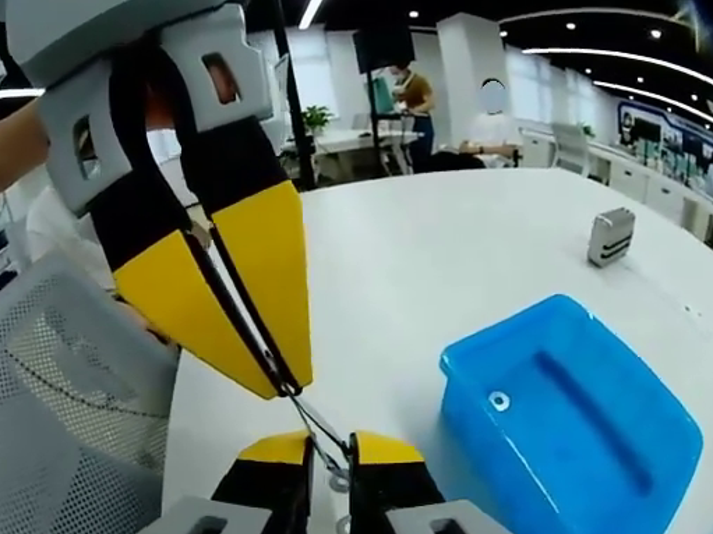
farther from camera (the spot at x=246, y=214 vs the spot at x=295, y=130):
the spot at x=295, y=130
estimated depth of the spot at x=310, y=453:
0.08 meters
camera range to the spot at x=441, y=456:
0.14 meters
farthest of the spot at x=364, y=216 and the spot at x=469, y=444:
the spot at x=364, y=216
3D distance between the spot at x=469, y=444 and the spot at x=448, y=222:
0.36 meters
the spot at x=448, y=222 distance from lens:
0.45 meters
